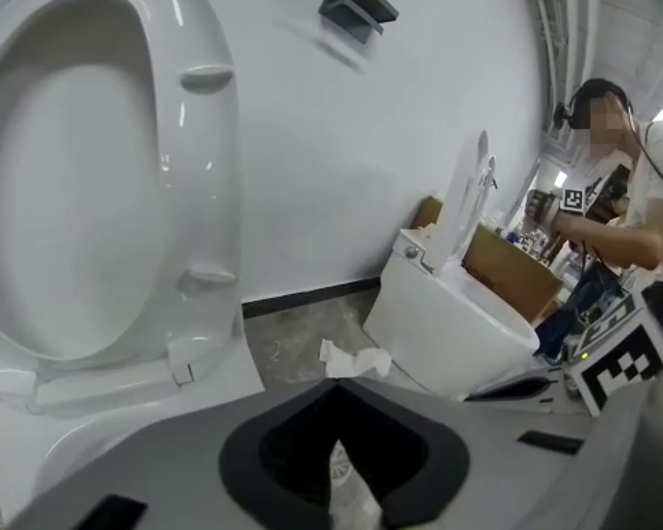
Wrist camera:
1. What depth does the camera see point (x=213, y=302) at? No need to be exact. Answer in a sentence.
The range from the camera to point (x=213, y=302) is 20 cm.
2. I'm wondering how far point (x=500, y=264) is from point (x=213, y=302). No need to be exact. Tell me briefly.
Straight-line distance, point (x=213, y=302) to point (x=500, y=264): 109 cm.
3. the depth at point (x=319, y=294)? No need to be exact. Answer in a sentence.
The camera depth at point (x=319, y=294) is 98 cm.
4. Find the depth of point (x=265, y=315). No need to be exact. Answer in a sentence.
The image puts point (x=265, y=315) at a depth of 83 cm.
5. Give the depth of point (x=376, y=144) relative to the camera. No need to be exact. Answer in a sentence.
Along the camera's viewing axis, point (x=376, y=144) is 67 cm out.
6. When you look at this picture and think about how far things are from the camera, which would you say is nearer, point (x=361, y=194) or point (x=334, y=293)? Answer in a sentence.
Of point (x=361, y=194) and point (x=334, y=293), nearest the camera position is point (x=361, y=194).
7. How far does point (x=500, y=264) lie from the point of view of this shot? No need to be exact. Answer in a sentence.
The z-distance from the camera to point (x=500, y=264) is 81 cm.
